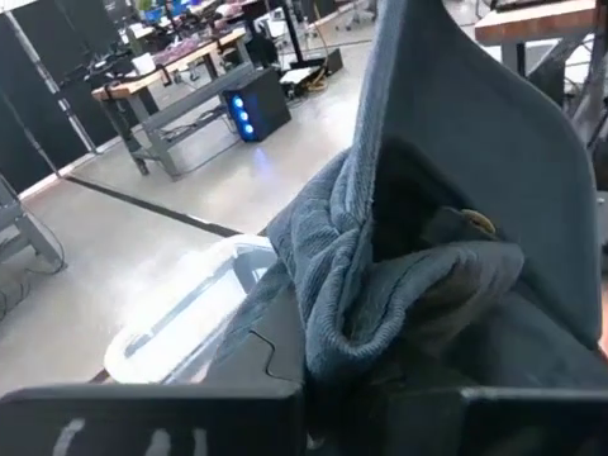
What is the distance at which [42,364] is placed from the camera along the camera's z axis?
201.7cm

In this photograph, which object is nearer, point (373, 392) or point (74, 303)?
point (373, 392)

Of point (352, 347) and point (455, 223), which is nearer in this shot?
point (352, 347)

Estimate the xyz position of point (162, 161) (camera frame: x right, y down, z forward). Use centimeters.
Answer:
(-121.7, -57.3, 346.8)

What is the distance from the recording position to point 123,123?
3.503 meters

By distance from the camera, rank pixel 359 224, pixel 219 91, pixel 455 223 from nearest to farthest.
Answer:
1. pixel 359 224
2. pixel 455 223
3. pixel 219 91

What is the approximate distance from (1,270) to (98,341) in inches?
62.17

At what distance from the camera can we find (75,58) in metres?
4.021

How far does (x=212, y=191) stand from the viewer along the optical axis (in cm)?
314.4

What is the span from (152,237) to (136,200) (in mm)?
829

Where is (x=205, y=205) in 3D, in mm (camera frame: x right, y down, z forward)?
(-722, -163, 2979)

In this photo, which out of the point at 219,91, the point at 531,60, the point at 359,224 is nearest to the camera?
the point at 359,224

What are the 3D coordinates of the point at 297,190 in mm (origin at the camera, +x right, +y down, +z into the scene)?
(-50, -251, 2765)

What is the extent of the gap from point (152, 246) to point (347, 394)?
2826 millimetres

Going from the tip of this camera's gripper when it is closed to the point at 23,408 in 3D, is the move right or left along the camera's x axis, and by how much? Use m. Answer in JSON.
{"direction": "left", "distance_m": 0.027}

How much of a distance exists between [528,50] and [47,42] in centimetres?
422.1

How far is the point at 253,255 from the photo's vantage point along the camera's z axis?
0.442 meters

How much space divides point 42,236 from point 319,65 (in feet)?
10.642

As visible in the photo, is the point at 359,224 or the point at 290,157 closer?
the point at 359,224

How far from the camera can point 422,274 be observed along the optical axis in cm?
8.6

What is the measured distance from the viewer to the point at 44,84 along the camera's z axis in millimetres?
3961

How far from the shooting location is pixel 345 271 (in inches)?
3.21

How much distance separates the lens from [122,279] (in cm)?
247.6

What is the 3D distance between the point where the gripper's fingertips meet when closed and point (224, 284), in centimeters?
35.5

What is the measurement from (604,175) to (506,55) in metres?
1.288

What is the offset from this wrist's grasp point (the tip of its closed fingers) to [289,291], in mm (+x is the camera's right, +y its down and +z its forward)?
(-7, -5, -13)

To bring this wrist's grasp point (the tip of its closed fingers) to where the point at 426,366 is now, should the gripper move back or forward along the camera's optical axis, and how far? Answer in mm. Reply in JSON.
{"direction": "back", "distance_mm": 46}
